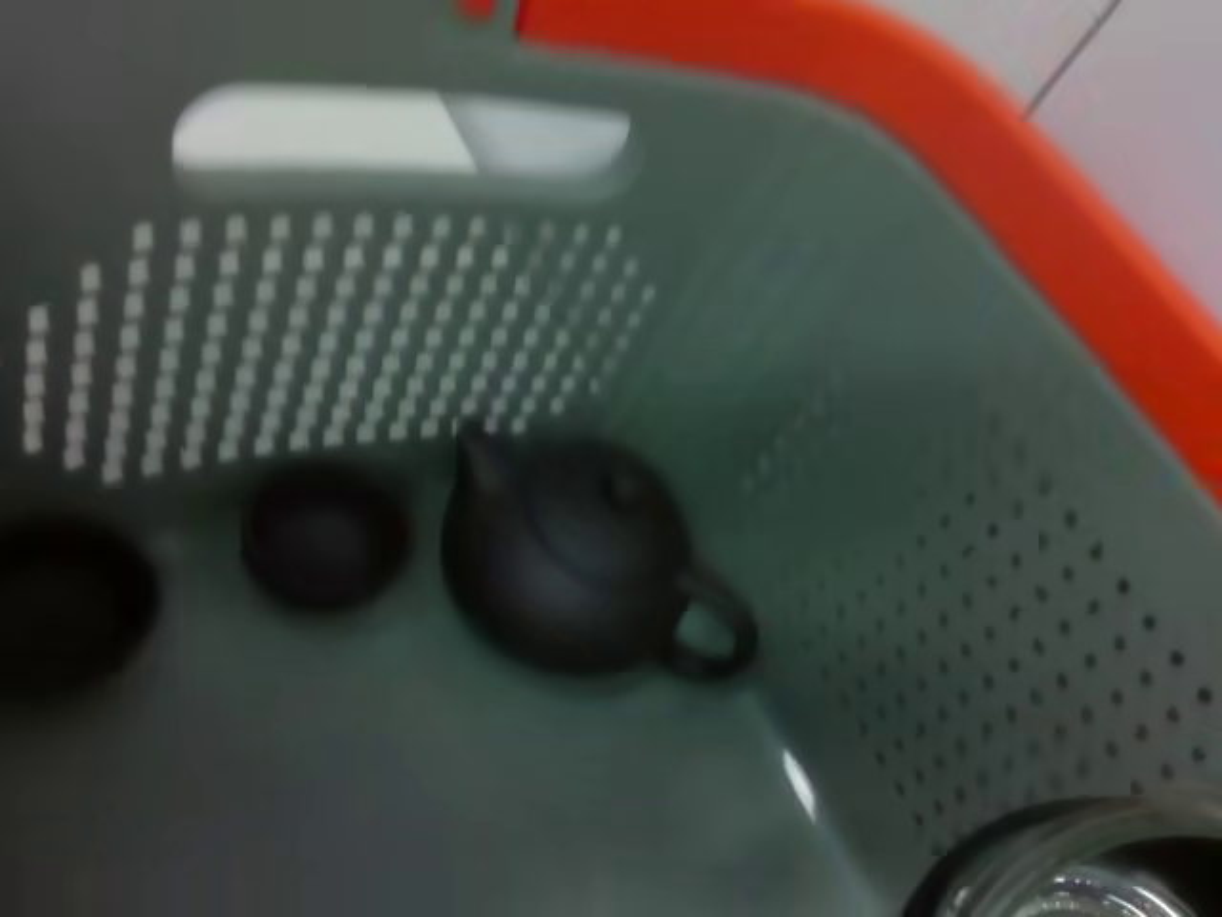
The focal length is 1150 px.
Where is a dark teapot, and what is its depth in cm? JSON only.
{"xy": [566, 545], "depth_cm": 33.0}
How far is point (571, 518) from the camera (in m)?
0.333
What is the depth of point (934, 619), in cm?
32.6
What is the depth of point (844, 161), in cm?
30.6
